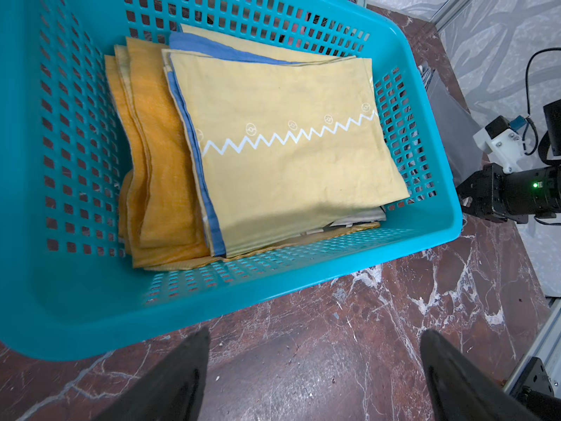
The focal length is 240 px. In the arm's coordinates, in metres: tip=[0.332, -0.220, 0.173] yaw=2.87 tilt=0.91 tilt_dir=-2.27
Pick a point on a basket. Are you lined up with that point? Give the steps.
Basket: pixel (70, 304)
Going straight down, the gripper lands at: (234, 315)
Error right in the picture ≈ -0.097 m
Error up in the picture ≈ 0.013 m
Picture right, in the arm's axes = (cos(yaw), sin(yaw)) = (cos(2.87), sin(2.87)) = (-0.963, 0.268)
Picture up, in the arm's axes = (-sin(yaw), cos(yaw)) = (-0.268, -0.963)
Move = error right · picture right + error up · picture up = -0.097 · (-0.963, 0.268) + 0.013 · (-0.268, -0.963) = (0.090, -0.039) m
Goal = tip + move = (0.332, -0.220) + (0.090, -0.039) = (0.422, -0.259) m
Distance to move = √(0.090² + (-0.039)²) = 0.098 m
Lined up (within 0.02 m)? 0.098 ≥ 0.02, so no
